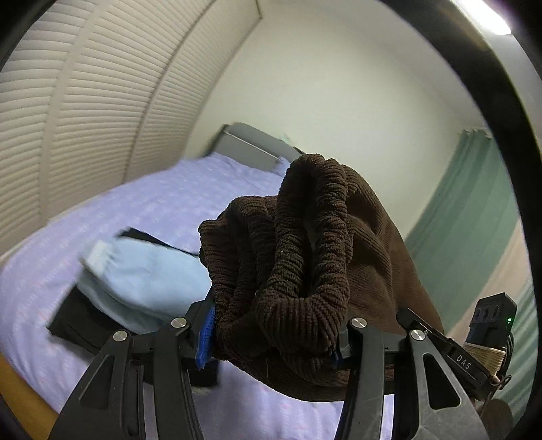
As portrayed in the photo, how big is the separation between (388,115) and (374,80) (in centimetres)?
47.3

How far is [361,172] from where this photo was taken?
7.090 feet

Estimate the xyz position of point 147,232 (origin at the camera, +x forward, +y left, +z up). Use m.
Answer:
(0.597, 0.393, -0.008)

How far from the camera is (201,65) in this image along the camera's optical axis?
1.44 meters

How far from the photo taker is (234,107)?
80.07 inches

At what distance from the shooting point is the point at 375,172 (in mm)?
2133

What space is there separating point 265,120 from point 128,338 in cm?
235.9

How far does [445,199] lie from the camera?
5.564 ft

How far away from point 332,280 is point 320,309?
13 millimetres

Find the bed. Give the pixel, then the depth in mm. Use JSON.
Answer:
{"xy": [152, 203], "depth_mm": 736}

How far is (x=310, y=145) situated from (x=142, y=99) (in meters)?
1.73

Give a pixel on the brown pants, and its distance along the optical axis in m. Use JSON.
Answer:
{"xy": [305, 257], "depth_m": 0.092}

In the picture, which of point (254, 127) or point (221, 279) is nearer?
point (221, 279)

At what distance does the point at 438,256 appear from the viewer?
1545mm

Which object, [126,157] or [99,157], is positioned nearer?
[99,157]

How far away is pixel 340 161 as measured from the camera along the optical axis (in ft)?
7.06

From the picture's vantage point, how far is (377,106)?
1.86 meters

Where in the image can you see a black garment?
(75,325)

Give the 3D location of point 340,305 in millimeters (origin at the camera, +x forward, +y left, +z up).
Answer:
(74, -28, -29)

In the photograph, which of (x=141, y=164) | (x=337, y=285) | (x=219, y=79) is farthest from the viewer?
(x=219, y=79)
